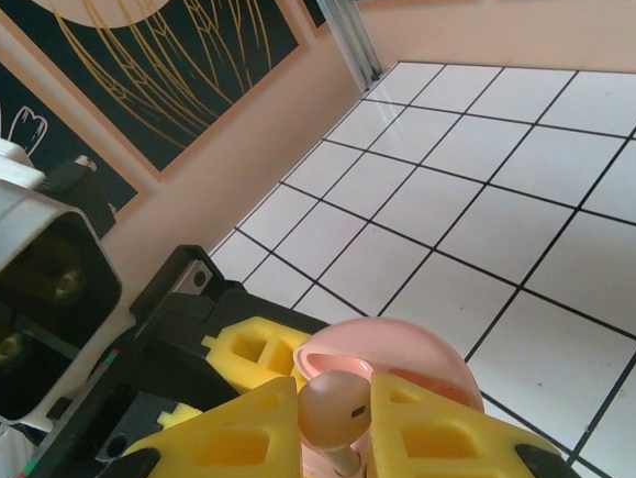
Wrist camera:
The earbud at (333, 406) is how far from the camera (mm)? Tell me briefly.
Close to 82 millimeters.
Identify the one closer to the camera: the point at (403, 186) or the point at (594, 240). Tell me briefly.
The point at (594, 240), by the look of it.
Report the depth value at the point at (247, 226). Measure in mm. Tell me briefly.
About 647 millimeters from the camera.
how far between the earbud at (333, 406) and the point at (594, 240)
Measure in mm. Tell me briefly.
Close to 386 millimeters.
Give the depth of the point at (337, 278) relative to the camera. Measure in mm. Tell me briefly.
Roughly 497 millimeters.
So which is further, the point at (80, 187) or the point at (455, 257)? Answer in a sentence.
The point at (455, 257) is deeper.
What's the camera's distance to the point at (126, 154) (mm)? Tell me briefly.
Maybe 611 millimeters.
